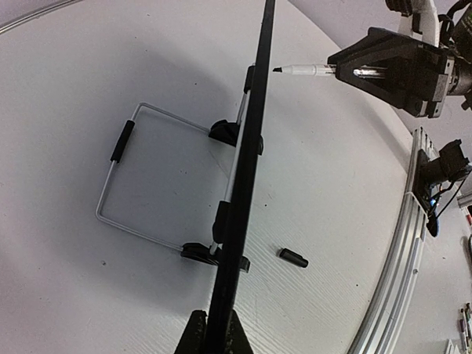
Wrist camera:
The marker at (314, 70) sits 19.1 centimetres from the gripper's fingertips.
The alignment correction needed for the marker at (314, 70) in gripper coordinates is 7.8 centimetres right and 8.7 centimetres up.
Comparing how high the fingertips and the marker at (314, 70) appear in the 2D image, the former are lower.
